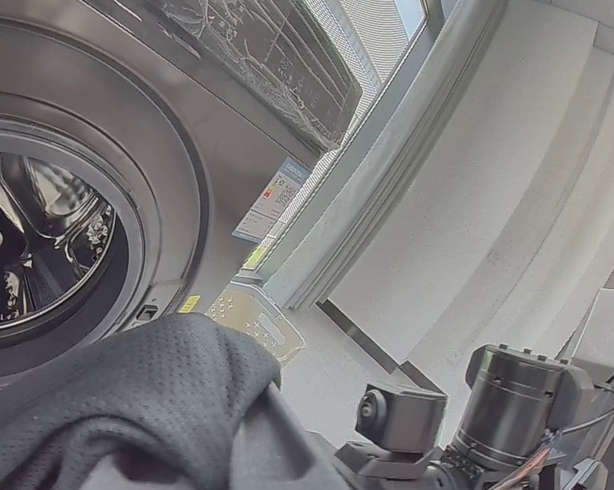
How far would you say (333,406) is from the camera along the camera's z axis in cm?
159.0

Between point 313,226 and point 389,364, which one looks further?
point 389,364

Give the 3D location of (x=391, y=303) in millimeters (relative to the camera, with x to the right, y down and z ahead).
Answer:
(587, 406, 2553)

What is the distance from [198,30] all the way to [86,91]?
0.304 ft

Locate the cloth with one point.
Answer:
(124, 415)

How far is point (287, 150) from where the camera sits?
38.2 cm

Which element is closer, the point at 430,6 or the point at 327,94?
the point at 327,94

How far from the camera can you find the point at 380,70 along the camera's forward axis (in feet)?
6.406

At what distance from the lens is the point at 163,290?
394 mm

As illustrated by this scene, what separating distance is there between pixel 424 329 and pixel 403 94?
59.94 inches

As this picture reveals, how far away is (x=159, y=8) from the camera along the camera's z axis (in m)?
0.182

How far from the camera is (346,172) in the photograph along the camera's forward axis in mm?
2102

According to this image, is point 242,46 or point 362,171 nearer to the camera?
point 242,46

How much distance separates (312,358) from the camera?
1.892 metres

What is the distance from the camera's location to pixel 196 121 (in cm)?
27.1

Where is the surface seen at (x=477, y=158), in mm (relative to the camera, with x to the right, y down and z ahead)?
(1194, -536, 2391)

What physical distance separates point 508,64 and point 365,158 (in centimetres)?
141.8

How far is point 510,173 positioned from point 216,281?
96.36 inches
